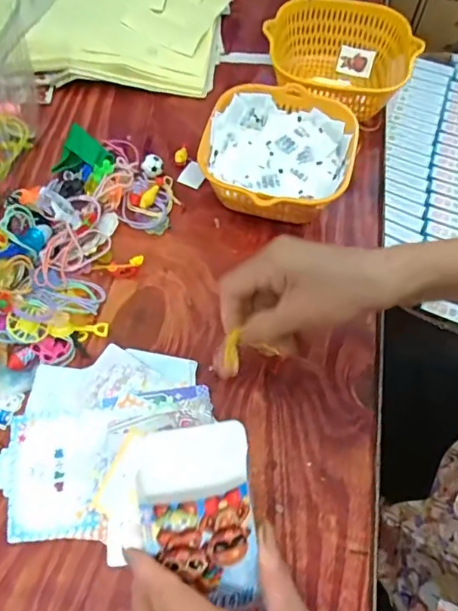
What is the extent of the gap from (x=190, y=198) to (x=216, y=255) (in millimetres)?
71

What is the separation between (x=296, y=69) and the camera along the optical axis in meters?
0.59

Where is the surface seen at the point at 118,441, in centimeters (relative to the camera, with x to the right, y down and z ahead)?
(-8.2, 10.0, 36.3)

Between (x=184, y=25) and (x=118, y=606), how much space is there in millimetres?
580

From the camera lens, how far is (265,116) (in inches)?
19.38

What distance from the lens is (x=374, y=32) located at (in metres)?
0.56

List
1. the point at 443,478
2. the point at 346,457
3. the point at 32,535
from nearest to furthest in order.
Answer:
the point at 32,535 → the point at 346,457 → the point at 443,478

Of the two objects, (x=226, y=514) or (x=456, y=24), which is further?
(x=456, y=24)

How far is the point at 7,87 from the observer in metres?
0.55

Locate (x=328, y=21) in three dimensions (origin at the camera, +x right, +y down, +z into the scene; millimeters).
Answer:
(114, -324, 561)

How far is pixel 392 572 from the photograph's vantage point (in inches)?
16.13

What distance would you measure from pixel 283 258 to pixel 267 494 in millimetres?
174

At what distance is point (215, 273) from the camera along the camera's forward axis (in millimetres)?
448

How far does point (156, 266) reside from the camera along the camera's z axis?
450 mm

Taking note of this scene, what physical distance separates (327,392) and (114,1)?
506 millimetres

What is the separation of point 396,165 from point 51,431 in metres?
0.54

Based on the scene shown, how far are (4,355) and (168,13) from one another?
1.433ft

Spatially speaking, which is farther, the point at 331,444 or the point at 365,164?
the point at 365,164

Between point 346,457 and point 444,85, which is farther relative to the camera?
point 444,85

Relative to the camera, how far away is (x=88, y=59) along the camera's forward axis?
536 millimetres

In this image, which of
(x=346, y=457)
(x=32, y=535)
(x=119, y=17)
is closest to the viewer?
(x=32, y=535)

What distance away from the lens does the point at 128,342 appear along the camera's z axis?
0.42 meters

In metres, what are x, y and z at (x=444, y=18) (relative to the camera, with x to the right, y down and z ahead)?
(0.328, -0.437, 0.748)
